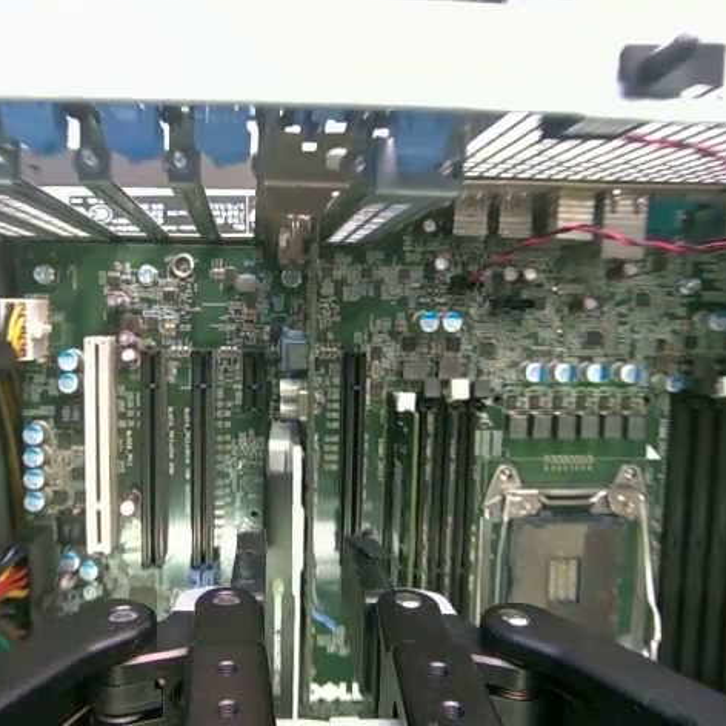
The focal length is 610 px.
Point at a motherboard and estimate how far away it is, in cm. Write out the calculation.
Location: (480, 386)
Endpoints: (27, 496), (681, 423)
Span in pixels = sqrt((681 - 27)^2 + (496 - 423)^2) = 658 px
Physical span ≈ 27.6 cm
Distance = focal length * physical span / span in pixels = 610 * 27.6 / 658 = 25.6 cm
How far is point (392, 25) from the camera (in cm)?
9.7
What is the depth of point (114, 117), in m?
0.122
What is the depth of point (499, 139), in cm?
16.3
